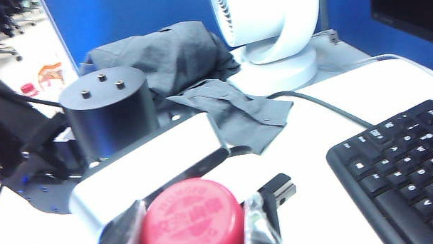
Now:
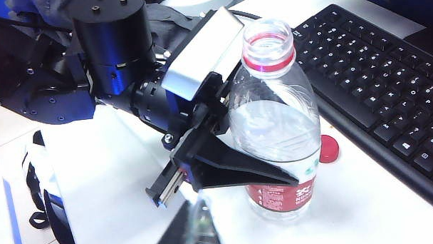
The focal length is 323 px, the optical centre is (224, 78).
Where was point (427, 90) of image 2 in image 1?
out of view
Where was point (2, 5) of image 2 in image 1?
hidden
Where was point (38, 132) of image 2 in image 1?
hidden
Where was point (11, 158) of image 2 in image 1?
hidden
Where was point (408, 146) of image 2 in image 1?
out of view
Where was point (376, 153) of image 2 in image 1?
out of view
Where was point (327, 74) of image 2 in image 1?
[414, 201]
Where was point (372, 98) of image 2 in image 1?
out of view
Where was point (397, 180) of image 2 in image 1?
out of view
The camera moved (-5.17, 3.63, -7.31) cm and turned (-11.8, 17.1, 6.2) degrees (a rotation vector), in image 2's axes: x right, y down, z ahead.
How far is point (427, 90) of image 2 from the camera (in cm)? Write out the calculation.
In image 1: out of view, so can't triangulate
Depth ≈ 37.6 cm
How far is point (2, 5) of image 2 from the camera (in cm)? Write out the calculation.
In image 1: hidden, so can't triangulate
Depth ≈ 64.0 cm
